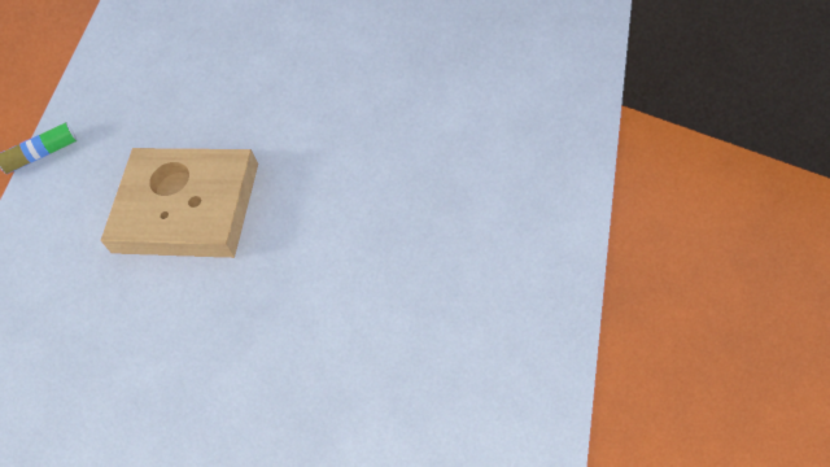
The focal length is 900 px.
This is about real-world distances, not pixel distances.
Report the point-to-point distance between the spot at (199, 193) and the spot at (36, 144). 12.9 centimeters
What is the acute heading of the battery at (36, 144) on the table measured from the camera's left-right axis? 27°
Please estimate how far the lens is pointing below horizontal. 57°
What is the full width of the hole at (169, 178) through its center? 2.5 centimeters
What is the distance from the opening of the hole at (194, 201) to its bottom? 0.6 centimeters
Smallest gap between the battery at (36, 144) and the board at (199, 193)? 5.1 centimeters
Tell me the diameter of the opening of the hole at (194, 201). 0.8 centimeters
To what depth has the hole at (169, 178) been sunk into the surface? 1.1 centimeters
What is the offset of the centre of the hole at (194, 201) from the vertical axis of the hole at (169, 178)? 2.7 centimeters
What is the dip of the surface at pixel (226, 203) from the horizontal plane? 0°
